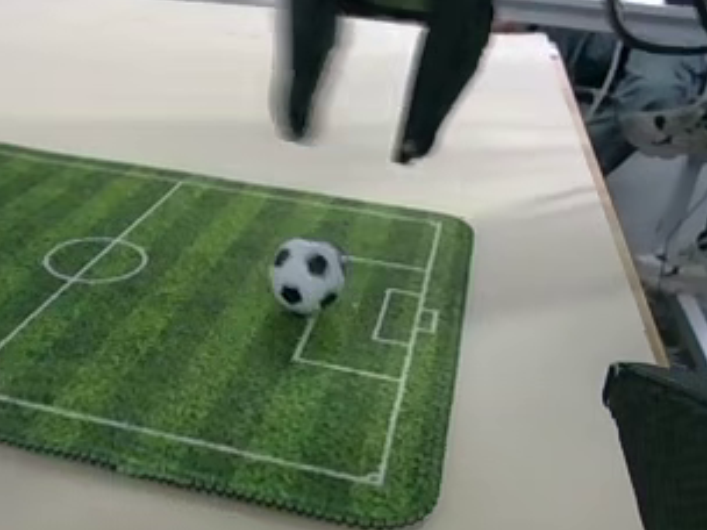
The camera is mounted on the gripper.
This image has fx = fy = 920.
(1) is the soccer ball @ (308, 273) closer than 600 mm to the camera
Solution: yes
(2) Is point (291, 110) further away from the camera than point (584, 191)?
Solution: no
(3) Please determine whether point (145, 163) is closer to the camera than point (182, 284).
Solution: no
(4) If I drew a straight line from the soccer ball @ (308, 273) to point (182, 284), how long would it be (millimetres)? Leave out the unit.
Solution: 42
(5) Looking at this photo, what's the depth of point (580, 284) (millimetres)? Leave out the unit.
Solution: 320
